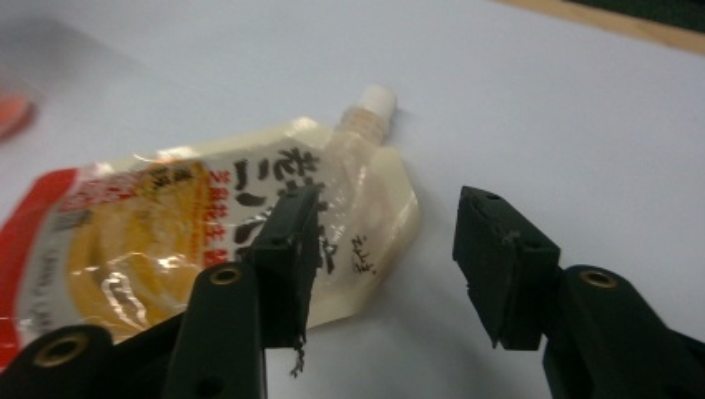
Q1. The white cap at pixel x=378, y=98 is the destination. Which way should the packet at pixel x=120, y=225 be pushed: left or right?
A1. Right.

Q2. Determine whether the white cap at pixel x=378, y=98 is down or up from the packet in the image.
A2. Up.

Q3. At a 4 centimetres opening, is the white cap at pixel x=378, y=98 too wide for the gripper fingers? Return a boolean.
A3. False

